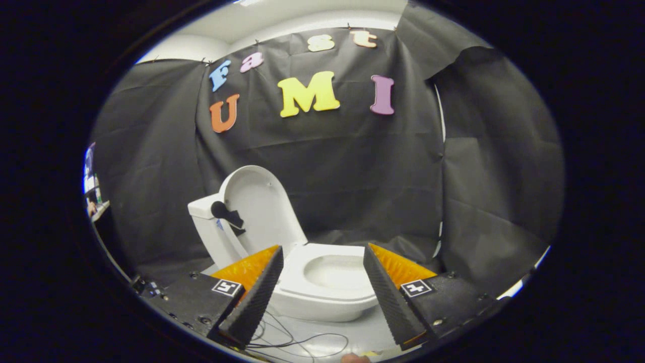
Operator: How far does point (367,200) lie from the point of view of this shot?
Options: 43.8 inches | 27.0 inches | 16.7 inches
Robot: 43.8 inches
Operator: Which object lies further away from the lens, point (437,161) or point (408,231)?
Options: point (408,231) | point (437,161)
Robot: point (408,231)
Operator: How far is point (270,117) from me, looking through this camera?
Options: 38.6 inches | 75.2 inches
Robot: 38.6 inches
Operator: Can you tell me whether point (289,140) or point (278,235) is closer to the camera?
Options: point (289,140) | point (278,235)
Robot: point (278,235)
